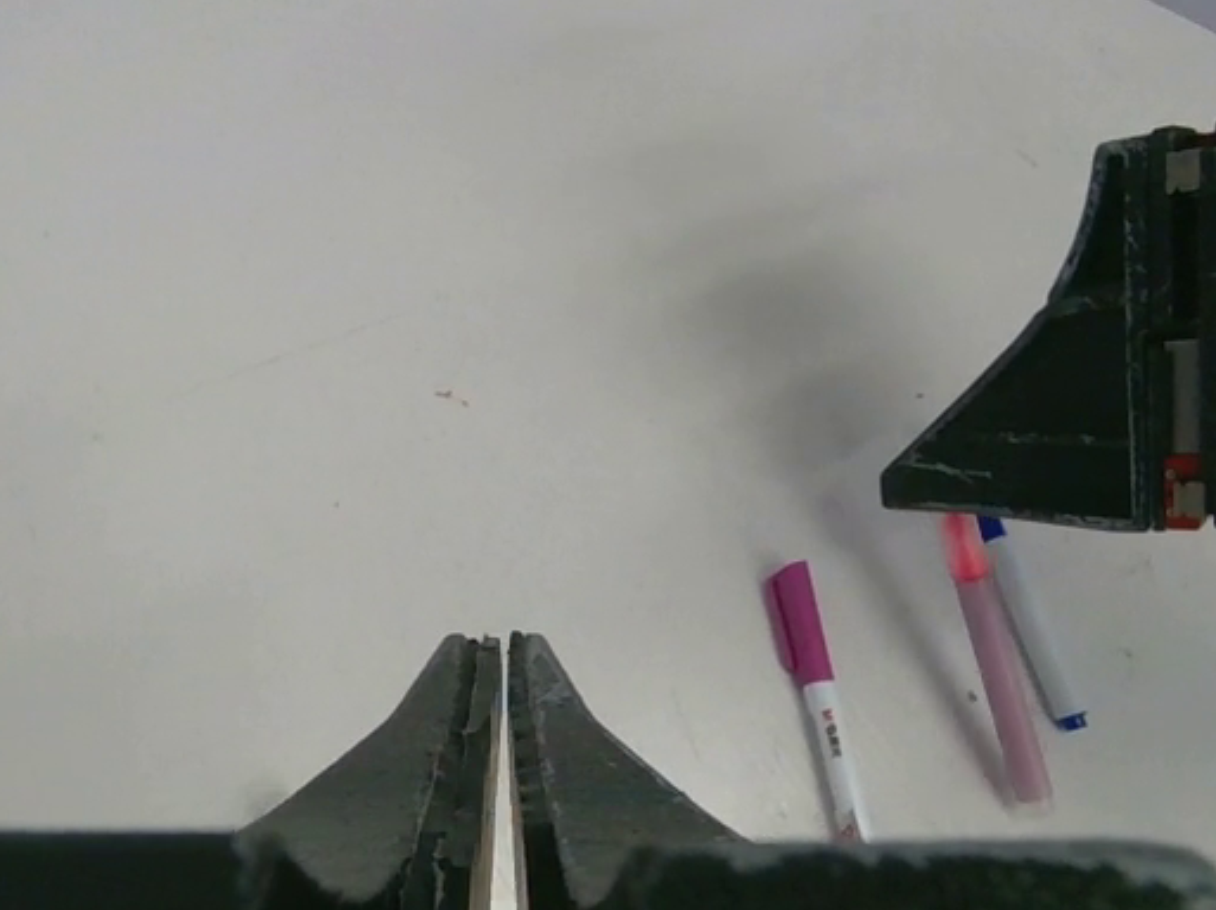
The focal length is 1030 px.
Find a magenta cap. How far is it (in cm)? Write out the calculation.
Location: (804, 645)
Edge pixels: (784, 567), (812, 682)
Size in the image = √((812 − 784)² + (682 − 567)²) = 118 px
Actual size ≈ 3.8 cm
Depth = focal length × actual size ÷ size in the image = 1030 × 3.8 ÷ 118 = 33.2 cm
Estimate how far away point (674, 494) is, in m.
0.350
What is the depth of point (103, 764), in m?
0.274
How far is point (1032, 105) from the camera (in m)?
0.487
